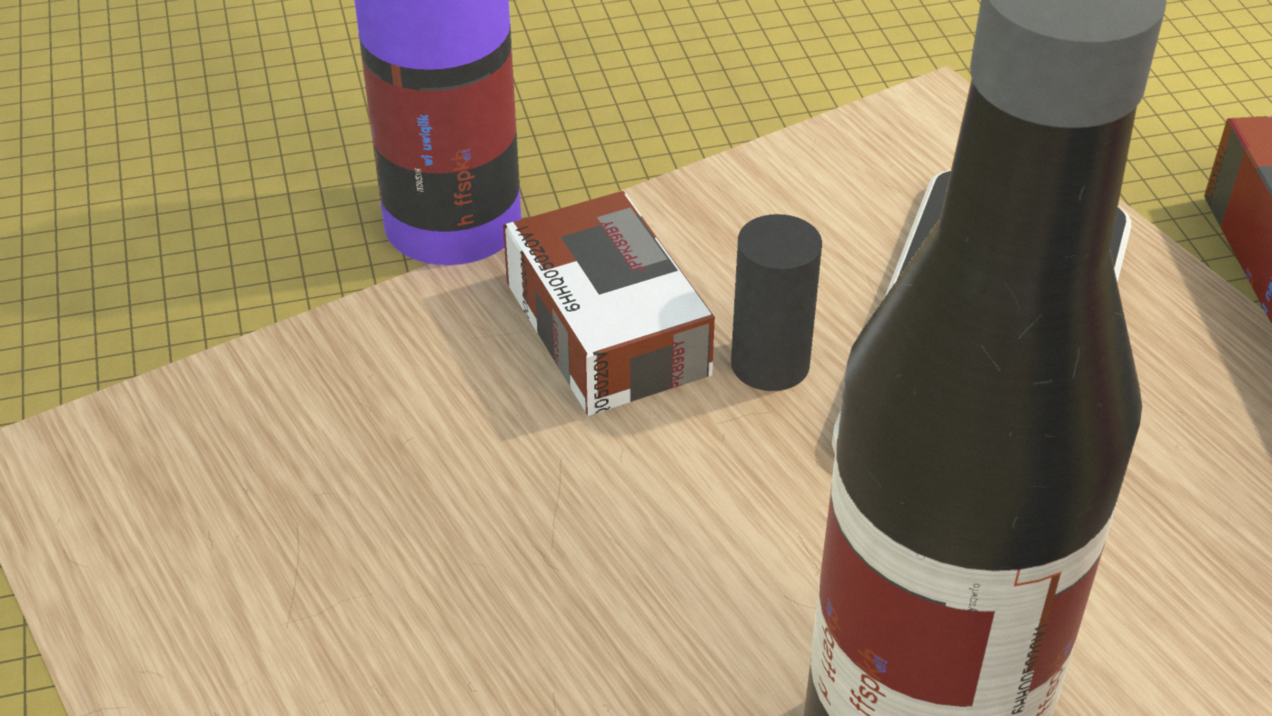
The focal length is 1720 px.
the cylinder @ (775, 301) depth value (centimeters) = 51.7
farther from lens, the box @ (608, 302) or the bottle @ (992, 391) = box
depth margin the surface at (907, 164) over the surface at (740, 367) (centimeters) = 8.4
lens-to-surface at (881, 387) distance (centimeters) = 33.8
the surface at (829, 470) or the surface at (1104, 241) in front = surface at (1104, 241)
